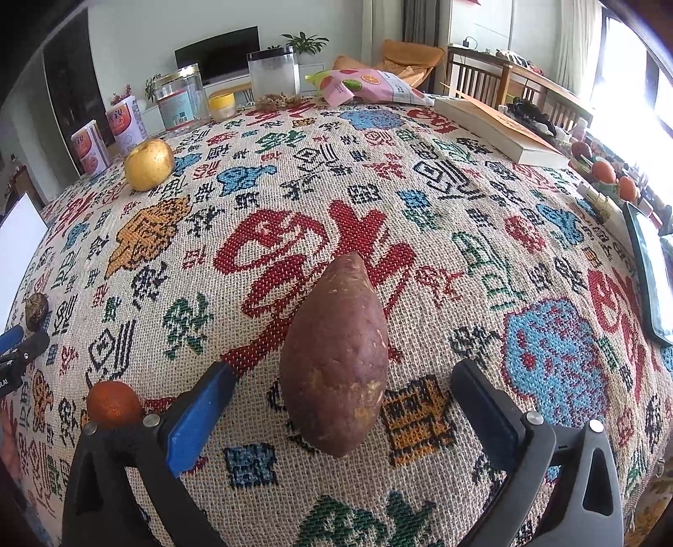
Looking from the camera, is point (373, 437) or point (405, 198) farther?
point (405, 198)

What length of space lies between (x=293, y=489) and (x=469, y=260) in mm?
155

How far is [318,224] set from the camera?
16.7 cm

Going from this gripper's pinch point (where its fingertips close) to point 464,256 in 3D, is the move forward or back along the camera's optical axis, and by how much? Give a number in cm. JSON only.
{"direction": "forward", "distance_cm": 2.0}

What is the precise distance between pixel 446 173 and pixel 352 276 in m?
0.170

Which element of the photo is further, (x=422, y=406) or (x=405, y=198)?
(x=405, y=198)

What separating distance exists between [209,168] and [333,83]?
24.2 cm

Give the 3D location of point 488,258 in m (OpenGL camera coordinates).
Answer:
(0.095, 0.020, -0.147)

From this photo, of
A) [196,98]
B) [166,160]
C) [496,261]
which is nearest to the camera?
[496,261]

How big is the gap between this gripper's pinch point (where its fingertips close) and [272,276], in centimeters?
6.1

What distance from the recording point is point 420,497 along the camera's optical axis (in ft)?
0.249

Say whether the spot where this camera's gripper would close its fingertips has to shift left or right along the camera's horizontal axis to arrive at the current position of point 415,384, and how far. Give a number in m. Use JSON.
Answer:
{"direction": "right", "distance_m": 0.032}

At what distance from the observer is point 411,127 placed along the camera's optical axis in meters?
0.266

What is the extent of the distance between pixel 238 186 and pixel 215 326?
13.8cm

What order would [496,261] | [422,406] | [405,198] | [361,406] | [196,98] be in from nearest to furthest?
[361,406] → [422,406] → [496,261] → [405,198] → [196,98]

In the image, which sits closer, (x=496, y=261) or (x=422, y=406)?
(x=422, y=406)

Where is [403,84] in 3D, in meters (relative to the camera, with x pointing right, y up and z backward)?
(0.110, 0.358, -0.338)

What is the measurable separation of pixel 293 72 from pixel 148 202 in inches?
12.11

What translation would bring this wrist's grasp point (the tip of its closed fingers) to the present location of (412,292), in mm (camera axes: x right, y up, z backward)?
(37, 35, -4)

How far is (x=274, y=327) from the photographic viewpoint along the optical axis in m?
0.125

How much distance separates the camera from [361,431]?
74mm

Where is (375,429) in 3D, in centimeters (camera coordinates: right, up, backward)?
(1.5, -5.8, -9.5)

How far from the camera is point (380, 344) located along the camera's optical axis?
0.086 m

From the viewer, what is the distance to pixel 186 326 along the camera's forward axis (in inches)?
4.89

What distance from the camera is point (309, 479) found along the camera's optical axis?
8.3 centimetres

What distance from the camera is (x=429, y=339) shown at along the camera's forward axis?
0.117m

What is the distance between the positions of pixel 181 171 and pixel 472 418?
0.336m
